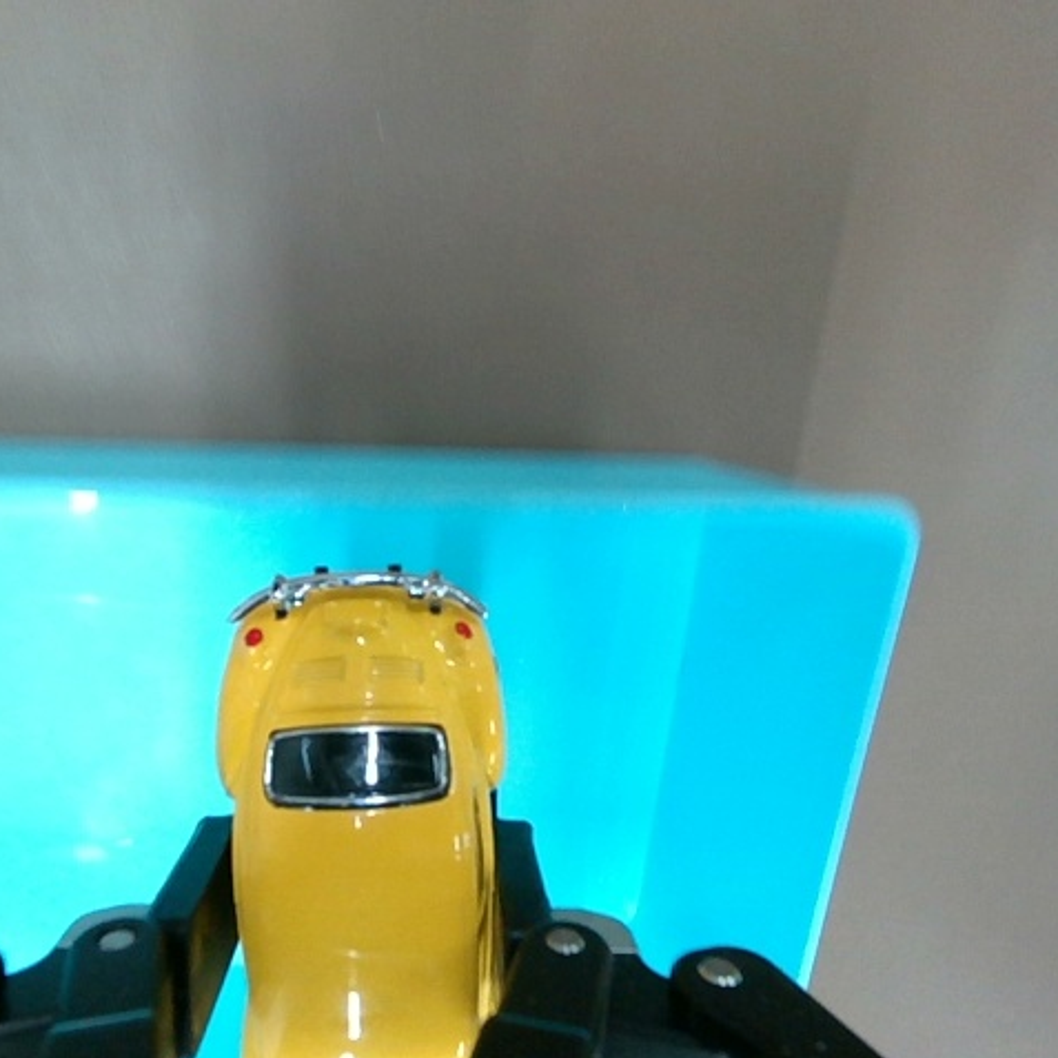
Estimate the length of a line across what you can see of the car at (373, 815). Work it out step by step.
True span ≈ 4.0 cm
Opposite edges: (231, 819), (494, 813)
Apparent span = sqrt((494 - 231)^2 + (819 - 813)^2) = 263 px
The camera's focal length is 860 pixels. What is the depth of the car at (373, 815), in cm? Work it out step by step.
Depth = focal length * true span / apparent span = 860 * 4.0 / 263 = 13.1 cm
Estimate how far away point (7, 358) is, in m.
0.273
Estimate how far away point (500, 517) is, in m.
0.322
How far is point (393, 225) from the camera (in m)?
0.285
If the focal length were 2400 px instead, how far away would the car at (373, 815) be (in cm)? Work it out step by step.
Depth = focal length * true span / apparent span = 2400 * 4.0 / 263 = 36.5 cm
